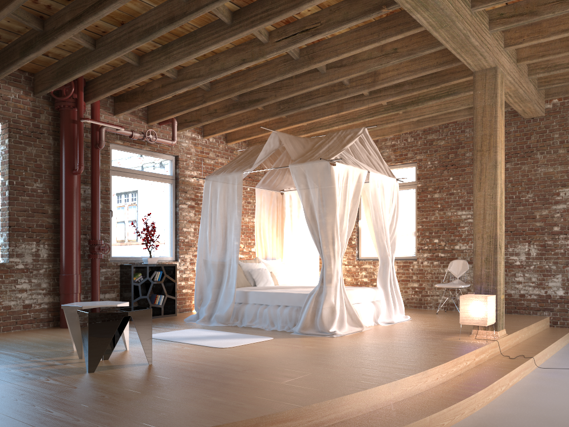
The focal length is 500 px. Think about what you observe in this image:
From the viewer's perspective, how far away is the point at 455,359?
14.5 ft

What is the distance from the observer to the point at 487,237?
18.9 feet

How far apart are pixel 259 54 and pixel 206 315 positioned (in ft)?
11.4

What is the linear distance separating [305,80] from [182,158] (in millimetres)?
2818

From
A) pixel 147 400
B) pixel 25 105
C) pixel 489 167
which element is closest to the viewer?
pixel 147 400

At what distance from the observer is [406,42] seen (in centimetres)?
622

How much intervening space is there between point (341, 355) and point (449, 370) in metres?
0.99

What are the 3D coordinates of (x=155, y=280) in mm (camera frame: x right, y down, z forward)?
(-2009, 1046, 7933)

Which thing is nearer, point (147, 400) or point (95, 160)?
point (147, 400)

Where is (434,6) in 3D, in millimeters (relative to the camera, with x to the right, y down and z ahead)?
(1308, -1806, 4532)

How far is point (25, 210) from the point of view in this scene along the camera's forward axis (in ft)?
22.3

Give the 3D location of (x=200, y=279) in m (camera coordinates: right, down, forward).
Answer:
(-1.22, 0.95, 7.32)

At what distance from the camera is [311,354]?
4.74 metres

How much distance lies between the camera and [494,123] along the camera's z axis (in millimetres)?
5815

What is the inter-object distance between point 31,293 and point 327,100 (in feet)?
16.0

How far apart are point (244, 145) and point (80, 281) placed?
4.34m

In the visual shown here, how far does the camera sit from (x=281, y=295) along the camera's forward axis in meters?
6.50

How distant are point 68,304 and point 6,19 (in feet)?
10.2

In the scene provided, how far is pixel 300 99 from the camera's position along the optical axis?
26.1 ft

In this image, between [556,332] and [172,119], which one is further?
[172,119]

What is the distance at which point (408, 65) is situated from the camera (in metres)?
6.83

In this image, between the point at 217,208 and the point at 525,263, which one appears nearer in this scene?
the point at 217,208

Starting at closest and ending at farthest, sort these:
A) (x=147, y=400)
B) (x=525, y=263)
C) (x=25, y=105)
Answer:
1. (x=147, y=400)
2. (x=25, y=105)
3. (x=525, y=263)
